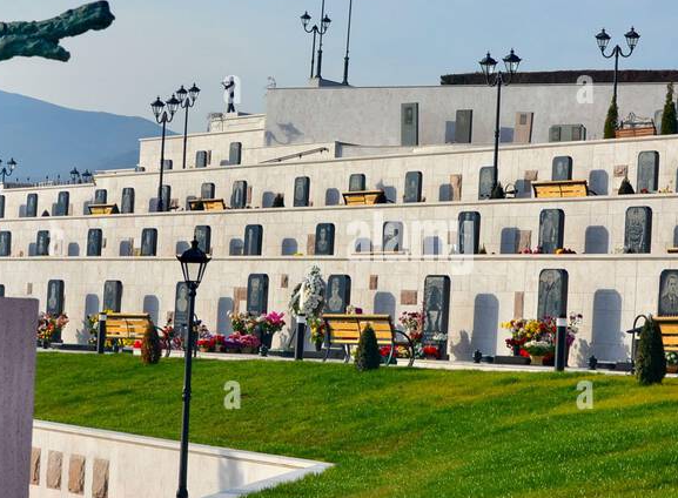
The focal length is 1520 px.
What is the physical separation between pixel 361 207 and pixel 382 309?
20.0ft

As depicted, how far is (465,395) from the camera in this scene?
3229cm

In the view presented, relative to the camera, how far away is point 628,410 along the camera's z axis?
88.3 ft

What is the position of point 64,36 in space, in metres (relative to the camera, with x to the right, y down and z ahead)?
(-1.48, -1.14, 8.34)

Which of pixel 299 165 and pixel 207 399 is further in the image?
pixel 299 165

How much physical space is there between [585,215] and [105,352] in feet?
53.5

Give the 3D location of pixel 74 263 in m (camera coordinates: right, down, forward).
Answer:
(-10.26, 0.58, 59.84)

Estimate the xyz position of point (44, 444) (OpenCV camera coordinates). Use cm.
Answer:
(-656, 436, 3416)

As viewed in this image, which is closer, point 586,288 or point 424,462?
point 424,462

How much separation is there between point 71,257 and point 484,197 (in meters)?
17.9

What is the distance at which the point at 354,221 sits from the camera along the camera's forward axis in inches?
2057

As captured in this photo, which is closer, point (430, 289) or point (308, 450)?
point (308, 450)

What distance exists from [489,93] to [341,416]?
1540 inches

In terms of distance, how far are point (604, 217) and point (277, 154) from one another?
102 feet

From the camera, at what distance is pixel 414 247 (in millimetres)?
49155

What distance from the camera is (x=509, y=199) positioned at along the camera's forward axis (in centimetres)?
4850

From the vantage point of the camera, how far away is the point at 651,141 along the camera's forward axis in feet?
169

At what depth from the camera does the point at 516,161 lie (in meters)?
55.5

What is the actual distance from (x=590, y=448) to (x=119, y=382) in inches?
855

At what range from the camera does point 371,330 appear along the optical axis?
123 ft

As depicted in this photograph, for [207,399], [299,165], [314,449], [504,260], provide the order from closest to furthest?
[314,449] < [207,399] < [504,260] < [299,165]

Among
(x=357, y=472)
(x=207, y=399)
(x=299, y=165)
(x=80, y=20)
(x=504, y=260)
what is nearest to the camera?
(x=80, y=20)

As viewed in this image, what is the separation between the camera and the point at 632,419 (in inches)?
997
